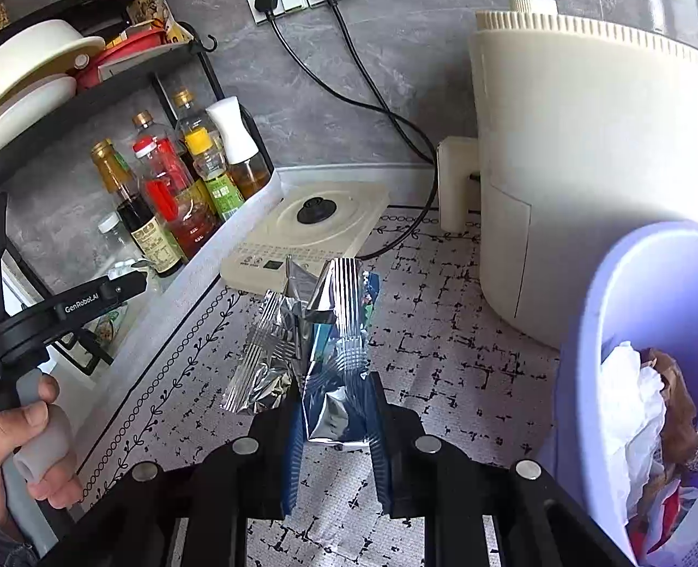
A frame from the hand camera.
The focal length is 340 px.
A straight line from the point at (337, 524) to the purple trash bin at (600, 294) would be 222 mm long.
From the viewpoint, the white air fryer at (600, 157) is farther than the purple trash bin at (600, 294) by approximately 36 mm.
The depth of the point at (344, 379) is 126 mm.
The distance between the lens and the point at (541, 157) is 162 mm.
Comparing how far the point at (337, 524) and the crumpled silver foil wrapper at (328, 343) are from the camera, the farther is the point at (337, 524).
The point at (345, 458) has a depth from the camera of 235 mm.
